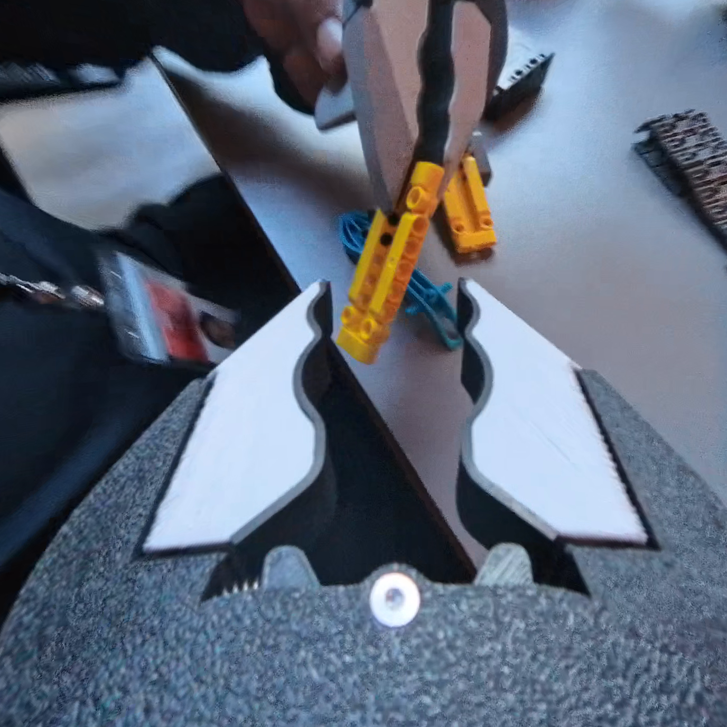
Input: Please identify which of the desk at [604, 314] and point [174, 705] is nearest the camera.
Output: Point [174, 705] sits closer.
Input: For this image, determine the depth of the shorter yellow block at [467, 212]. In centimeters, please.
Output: Its depth is about 22.9 centimeters.
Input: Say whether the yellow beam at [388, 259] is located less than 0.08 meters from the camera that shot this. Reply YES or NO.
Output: NO
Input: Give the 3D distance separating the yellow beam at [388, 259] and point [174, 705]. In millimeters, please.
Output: Straight line: 122 millimeters.
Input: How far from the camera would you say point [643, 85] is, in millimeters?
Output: About 276 millimeters from the camera.
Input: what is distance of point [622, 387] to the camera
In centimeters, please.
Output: About 19.8 centimeters.
